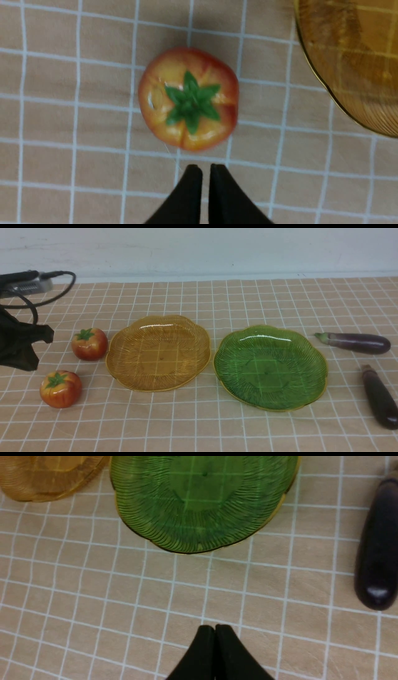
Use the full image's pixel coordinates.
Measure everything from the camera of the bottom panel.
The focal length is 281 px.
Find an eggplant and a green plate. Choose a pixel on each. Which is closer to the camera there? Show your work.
Eggplant: pixel (378, 549), depth: about 27.5 cm
Green plate: pixel (199, 509), depth: about 38.0 cm
Depths: 27.5 < 38.0
Closer: eggplant
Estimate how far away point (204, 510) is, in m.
0.378
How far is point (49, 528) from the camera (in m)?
0.446
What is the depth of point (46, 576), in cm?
43.0
